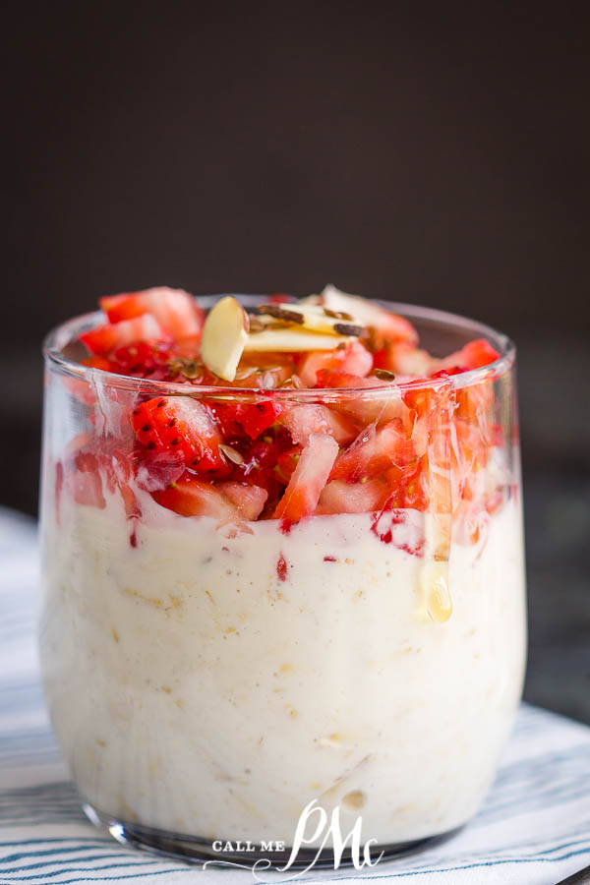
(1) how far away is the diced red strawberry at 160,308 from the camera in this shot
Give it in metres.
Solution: 0.308 m
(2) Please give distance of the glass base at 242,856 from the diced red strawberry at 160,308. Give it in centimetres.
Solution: 10.2 cm
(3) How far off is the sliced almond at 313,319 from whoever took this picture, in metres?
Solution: 0.287 m
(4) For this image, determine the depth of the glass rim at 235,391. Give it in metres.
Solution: 0.255 m
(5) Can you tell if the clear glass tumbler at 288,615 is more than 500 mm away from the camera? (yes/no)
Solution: no
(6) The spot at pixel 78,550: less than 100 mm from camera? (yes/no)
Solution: no
